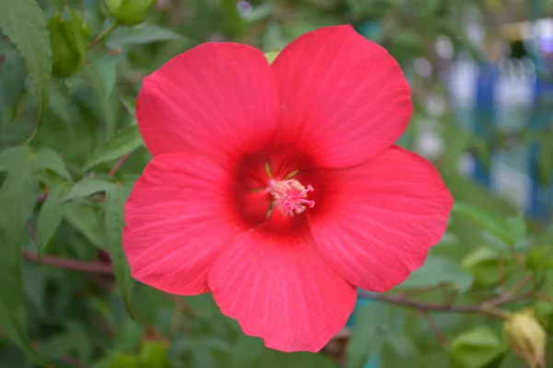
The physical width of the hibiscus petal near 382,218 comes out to 0.060 m.
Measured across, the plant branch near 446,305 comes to 0.004 m.
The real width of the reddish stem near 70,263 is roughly 0.006 m.
